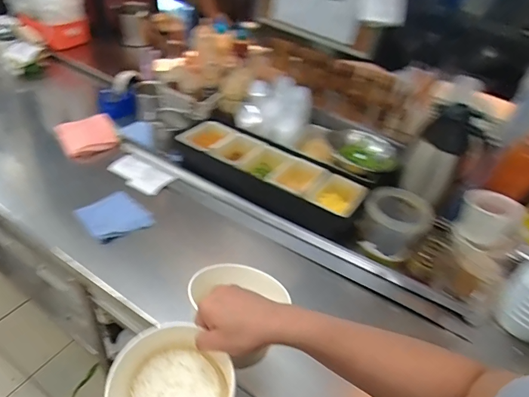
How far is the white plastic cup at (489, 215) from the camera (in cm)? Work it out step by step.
Endpoints: (460, 208), (518, 232)
Physical size ≈ 12.5 cm
Size in the image = √((518 − 460)² + (232 − 208)²) = 63 px
Focal length ≈ 370 px
Distance = focal length × physical size / size in the image = 370 × 12.5 / 63 = 73.4 cm
